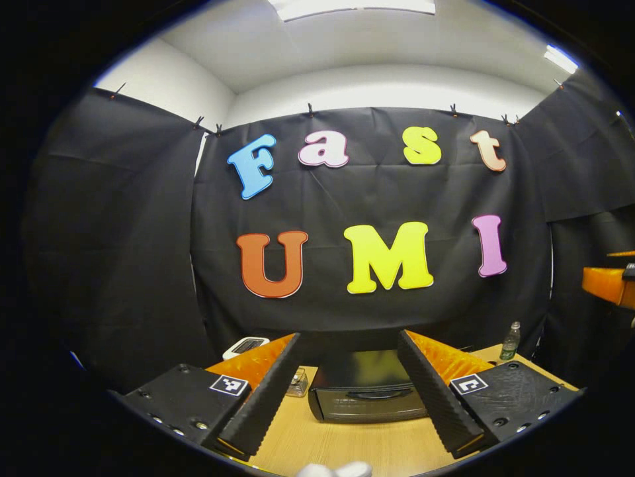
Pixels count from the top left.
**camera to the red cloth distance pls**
This image doesn't seem to have a red cloth in it.

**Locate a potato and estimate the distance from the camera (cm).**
There isn't a potato in this view.

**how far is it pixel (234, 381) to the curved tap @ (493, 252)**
I can't answer that: there isn't a curved tap in the photo.

**Estimate the distance from the camera to pixel (200, 134).**
91.8 centimetres from the camera.

